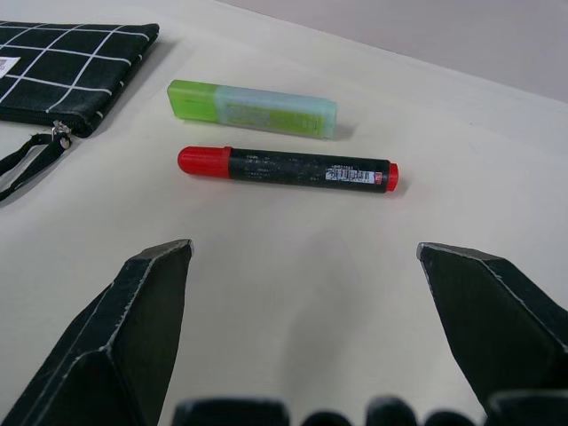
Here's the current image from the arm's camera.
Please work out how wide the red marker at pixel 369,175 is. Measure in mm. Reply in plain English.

Something like 17 mm.

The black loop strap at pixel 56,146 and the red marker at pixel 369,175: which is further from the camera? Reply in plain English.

My answer is the black loop strap.

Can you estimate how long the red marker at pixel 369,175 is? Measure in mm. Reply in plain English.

close to 127 mm

